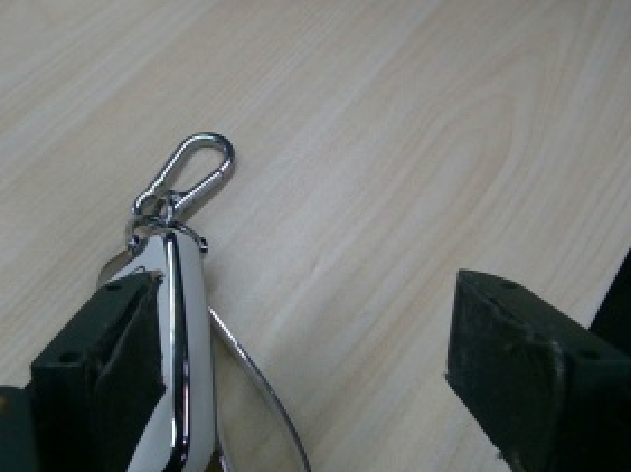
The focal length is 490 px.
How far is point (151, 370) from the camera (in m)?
0.091
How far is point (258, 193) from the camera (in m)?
0.175
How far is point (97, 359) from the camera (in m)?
0.072
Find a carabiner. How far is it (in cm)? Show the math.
Pixel: (162, 204)
Endpoints: (149, 216), (227, 139)
Size in pixels = √((227 − 149)² + (216 − 139)²) = 110 px
Physical size ≈ 4.1 cm
Depth = focal length × physical size ÷ size in pixels = 490 × 4.1 ÷ 110 = 18.3 cm
